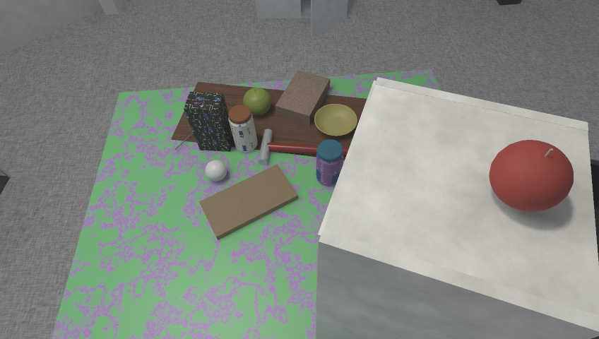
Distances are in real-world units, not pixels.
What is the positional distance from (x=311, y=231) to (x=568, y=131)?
1.959 feet

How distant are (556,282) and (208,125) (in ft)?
2.733

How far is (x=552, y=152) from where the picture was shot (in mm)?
365

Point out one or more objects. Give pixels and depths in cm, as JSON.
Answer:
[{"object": "box", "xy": [302, 97], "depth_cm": 114.3}, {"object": "jar", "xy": [329, 162], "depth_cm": 92.2}]

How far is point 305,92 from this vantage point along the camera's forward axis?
1.155m

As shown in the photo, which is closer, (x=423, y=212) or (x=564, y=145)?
(x=423, y=212)

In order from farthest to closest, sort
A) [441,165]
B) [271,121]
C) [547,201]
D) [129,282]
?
[271,121], [129,282], [441,165], [547,201]

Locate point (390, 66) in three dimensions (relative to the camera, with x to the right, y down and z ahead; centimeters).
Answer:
(58.7, -66.0, 243.9)

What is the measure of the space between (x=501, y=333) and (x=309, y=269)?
1.675ft

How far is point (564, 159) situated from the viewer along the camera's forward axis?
1.197ft

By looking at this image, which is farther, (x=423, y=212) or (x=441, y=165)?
(x=441, y=165)

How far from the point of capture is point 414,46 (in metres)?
2.548

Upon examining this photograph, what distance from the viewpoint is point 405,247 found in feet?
1.269

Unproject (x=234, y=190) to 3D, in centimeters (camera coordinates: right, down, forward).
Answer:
(-17.1, 5.4, 99.2)

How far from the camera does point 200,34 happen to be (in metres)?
2.689

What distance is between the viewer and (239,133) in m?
1.014

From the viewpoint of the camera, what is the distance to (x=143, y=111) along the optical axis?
119.2 centimetres

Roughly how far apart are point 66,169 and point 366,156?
2084 millimetres
